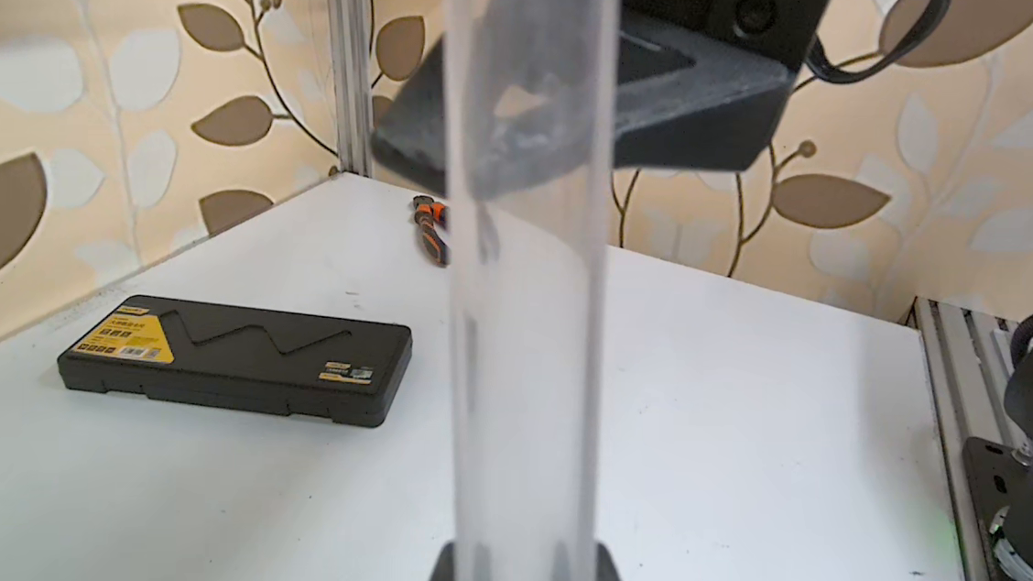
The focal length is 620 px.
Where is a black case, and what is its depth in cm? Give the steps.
Pixel: (189, 352)
Edges: (78, 339), (401, 377)
Size in the image = sqrt((401 - 78)^2 + (377 - 339)^2) = 325 px
Physical size: about 24.8 cm
Distance from the camera = focal length * physical size / size in the image = 620 * 24.8 / 325 = 47.3 cm
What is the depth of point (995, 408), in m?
0.50
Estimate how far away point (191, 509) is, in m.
0.38
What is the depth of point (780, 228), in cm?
68.7
